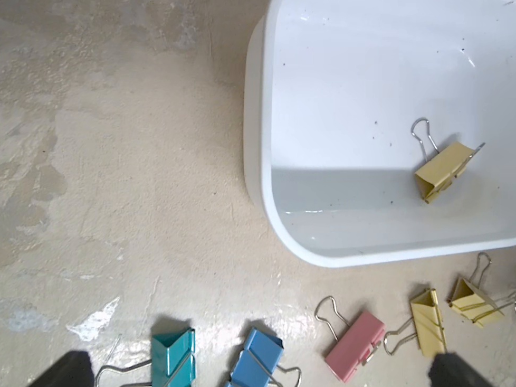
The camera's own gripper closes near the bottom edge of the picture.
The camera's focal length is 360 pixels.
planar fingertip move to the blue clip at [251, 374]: 0.8 cm to the left; 13.6 cm down
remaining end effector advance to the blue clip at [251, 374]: 9.3 cm
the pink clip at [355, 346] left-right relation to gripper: right
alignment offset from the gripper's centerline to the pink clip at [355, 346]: 6.9 cm to the right; 14.6 cm down
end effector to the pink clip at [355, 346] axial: 12.1 cm
